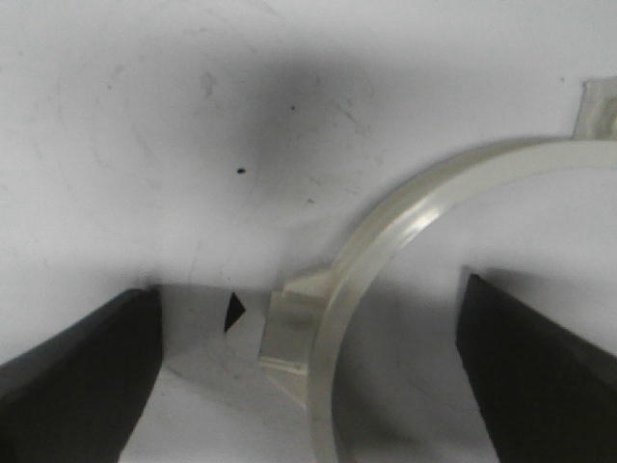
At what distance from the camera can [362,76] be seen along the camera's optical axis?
0.395ft

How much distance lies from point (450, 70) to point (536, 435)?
8.4 centimetres

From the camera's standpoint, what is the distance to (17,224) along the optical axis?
121 mm

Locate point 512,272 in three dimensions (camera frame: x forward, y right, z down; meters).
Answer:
(0.129, 0.055, 0.017)

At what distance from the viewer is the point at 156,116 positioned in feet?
0.391

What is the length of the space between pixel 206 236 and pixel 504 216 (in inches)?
3.12

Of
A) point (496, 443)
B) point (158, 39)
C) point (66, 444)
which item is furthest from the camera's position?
point (158, 39)

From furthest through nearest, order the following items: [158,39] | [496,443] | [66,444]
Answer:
[158,39] > [496,443] > [66,444]

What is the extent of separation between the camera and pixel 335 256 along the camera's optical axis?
0.126 meters

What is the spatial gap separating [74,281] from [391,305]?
0.084 metres

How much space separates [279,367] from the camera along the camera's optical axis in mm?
125

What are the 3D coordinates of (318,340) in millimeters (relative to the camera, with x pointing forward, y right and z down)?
(119, 2, 33)

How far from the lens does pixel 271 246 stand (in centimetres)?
12.5

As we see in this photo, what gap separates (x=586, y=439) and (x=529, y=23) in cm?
9.6

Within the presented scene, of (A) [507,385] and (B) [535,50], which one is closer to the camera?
(A) [507,385]

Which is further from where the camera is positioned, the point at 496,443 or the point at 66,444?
the point at 496,443

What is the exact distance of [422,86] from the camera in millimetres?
121

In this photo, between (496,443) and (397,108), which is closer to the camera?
(496,443)

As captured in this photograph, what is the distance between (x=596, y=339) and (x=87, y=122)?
0.148 metres

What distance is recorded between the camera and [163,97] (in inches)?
4.68

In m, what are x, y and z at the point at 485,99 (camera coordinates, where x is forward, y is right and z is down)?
(0.122, 0.045, -0.028)

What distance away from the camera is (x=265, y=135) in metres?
0.121
